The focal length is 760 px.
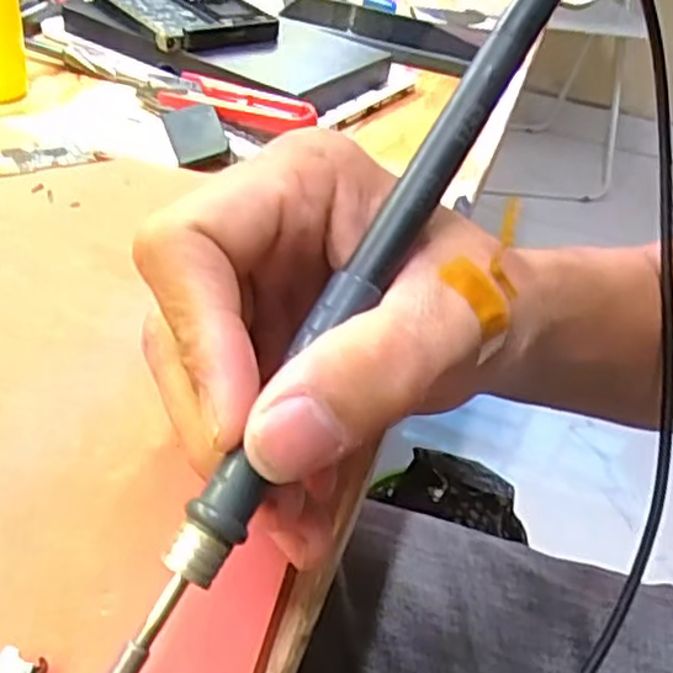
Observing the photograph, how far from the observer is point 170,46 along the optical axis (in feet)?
1.325

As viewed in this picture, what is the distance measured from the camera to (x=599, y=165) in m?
2.182

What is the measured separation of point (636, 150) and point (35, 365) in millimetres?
2106

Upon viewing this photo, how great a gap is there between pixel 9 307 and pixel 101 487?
0.273ft

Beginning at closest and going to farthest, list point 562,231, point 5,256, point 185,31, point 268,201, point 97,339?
1. point 268,201
2. point 97,339
3. point 5,256
4. point 185,31
5. point 562,231

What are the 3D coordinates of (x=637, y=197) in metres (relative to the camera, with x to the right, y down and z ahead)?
(0.742, -0.343, 1.922)

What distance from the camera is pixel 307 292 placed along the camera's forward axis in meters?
0.200

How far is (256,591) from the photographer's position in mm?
177

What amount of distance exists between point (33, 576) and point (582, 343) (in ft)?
0.559

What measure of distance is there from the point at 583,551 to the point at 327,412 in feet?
3.511

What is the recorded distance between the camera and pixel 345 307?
0.165 m

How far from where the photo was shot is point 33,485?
19.4 centimetres

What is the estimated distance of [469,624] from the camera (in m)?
0.394

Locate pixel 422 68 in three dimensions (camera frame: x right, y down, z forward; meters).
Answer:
(0.055, -0.173, 0.492)

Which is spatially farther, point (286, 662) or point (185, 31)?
point (185, 31)

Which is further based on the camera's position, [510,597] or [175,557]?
[510,597]

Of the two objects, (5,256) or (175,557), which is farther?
(5,256)

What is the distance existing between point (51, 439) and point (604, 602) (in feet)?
1.000

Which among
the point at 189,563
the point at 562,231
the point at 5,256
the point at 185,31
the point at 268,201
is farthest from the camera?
the point at 562,231

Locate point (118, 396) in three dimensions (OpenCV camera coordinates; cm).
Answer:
(-6.4, 1.8, 22.1)

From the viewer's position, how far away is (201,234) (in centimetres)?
15.8

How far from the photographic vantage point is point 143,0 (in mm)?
435

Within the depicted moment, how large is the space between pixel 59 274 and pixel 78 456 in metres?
0.086
